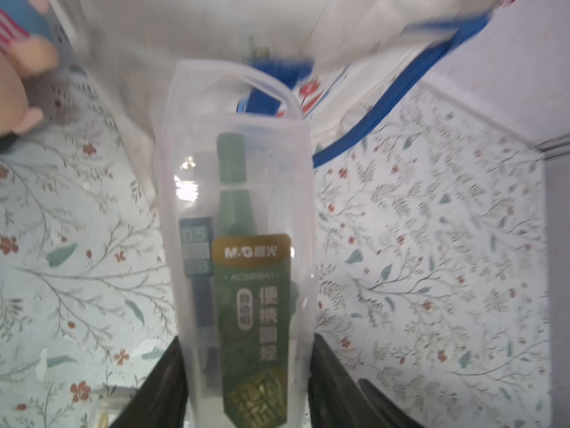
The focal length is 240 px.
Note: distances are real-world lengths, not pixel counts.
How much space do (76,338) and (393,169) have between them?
0.495 m

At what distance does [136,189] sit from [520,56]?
0.664 meters

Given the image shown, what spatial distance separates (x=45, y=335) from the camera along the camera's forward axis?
0.708 ft

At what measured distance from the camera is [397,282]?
402 mm

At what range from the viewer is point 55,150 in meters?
0.242

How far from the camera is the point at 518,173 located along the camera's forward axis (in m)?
0.569

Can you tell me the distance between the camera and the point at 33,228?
22.4 centimetres

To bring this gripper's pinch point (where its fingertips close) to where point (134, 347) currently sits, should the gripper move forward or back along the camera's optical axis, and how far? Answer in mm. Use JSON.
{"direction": "forward", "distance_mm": 151}

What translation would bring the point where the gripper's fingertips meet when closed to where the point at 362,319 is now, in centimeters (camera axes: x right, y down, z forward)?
(12.2, 9.4, 27.2)

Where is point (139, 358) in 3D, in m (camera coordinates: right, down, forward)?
(-0.162, 0.151, 0.247)

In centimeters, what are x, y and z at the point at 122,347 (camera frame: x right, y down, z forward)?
(-17.9, 13.7, 24.2)

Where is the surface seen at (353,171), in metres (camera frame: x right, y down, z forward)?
(0.107, -0.065, 0.404)

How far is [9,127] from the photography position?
192 mm

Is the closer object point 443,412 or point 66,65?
point 66,65

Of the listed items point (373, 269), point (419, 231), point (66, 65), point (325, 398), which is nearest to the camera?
point (325, 398)

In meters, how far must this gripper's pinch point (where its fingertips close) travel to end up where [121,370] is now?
0.245

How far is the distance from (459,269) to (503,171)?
24.1 centimetres

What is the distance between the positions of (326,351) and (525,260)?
0.629m

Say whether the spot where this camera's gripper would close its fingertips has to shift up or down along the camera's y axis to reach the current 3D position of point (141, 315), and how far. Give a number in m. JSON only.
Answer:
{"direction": "down", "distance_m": 0.059}

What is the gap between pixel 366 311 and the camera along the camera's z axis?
37.2 centimetres

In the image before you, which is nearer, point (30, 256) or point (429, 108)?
point (30, 256)

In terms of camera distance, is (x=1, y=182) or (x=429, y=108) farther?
(x=429, y=108)

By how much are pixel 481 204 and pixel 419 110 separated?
0.206 metres

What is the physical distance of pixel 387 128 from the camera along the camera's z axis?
0.449 m

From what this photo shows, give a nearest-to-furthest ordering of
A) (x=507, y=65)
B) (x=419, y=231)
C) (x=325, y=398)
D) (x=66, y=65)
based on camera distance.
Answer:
(x=325, y=398)
(x=66, y=65)
(x=419, y=231)
(x=507, y=65)

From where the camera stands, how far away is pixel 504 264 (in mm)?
504

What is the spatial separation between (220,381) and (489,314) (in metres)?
0.551
